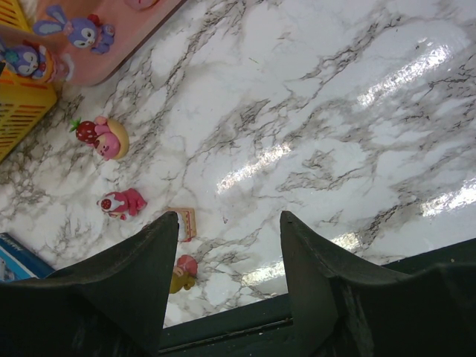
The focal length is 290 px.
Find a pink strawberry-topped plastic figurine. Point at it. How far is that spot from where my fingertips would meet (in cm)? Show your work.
Where the fingertips would meet: at (228, 218), depth ~ 14.9 cm
Pink strawberry-topped plastic figurine: at (123, 204), depth ~ 38.8 cm
Ahead = object depth - fingertip depth = 38.8 - 14.9 = 23.9 cm
Right of the fingertips ~ -15.0 cm
Down from the fingertips ~ 1.4 cm
Total distance = sqrt(ahead**2 + right**2 + down**2) = sqrt(23.9**2 + (-15.0)**2 + 1.4**2) = 28.3 cm
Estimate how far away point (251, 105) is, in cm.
33.4
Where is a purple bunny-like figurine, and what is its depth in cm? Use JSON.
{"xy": [85, 33], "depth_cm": 33.8}
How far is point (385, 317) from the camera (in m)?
0.049
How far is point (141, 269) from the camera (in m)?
0.093
